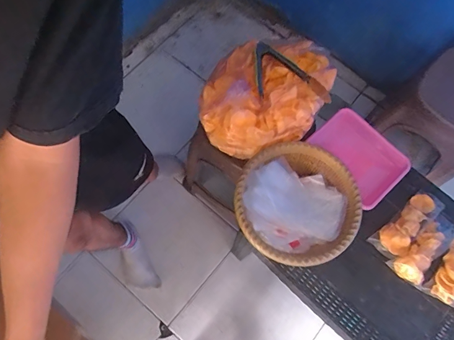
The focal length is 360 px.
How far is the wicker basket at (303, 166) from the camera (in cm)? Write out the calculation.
Edge pixels: (234, 207), (362, 207)
Real span: about 29.6 cm
Span in the image = 362 - 234 = 128 px
Distance = focal length * real span / span in the image = 360 * 29.6 / 128 = 83.2 cm
